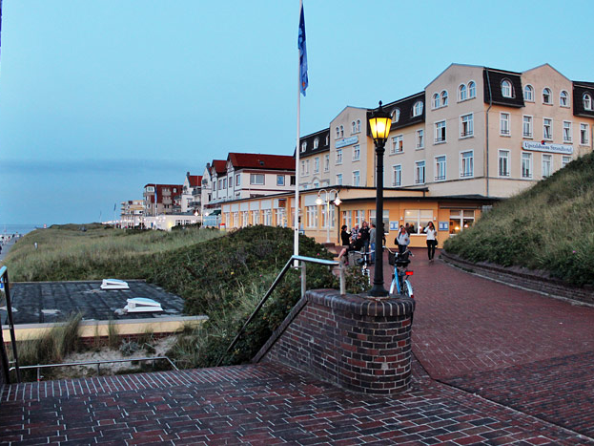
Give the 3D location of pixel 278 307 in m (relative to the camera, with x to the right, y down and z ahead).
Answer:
(-0.30, 1.38, 8.22)

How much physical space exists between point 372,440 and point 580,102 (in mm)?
44376

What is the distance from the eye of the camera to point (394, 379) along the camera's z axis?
5598mm

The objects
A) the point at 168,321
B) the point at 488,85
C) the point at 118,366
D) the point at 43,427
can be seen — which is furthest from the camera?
the point at 488,85

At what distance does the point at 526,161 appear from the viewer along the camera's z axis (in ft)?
127

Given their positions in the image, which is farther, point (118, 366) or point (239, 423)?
point (118, 366)

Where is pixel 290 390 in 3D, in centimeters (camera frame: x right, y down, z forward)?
(-8, 193, 578)

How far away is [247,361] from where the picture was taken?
28.0 feet

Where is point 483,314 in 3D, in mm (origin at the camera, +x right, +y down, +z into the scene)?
(3730, 1826, 9924)

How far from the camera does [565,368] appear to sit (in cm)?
638

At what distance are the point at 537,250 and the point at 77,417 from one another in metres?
12.9

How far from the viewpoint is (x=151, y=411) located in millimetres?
5006

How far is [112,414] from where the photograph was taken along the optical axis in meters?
4.87

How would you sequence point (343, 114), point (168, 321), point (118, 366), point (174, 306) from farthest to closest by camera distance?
point (343, 114) > point (174, 306) > point (168, 321) > point (118, 366)

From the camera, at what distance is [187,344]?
11522 millimetres

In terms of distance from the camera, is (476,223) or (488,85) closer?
(476,223)

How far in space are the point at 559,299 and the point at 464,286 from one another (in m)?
2.84

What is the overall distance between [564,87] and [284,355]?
41147mm

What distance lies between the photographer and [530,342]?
7.75 m

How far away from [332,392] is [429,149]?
38326 millimetres

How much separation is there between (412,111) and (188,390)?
137 ft

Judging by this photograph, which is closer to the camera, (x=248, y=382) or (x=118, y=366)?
(x=248, y=382)

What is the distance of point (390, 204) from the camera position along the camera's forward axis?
34504 millimetres
